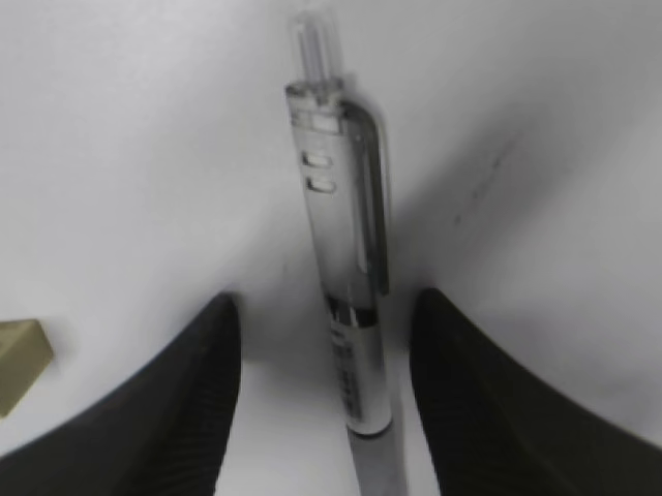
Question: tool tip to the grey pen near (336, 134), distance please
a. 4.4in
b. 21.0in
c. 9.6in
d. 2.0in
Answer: d

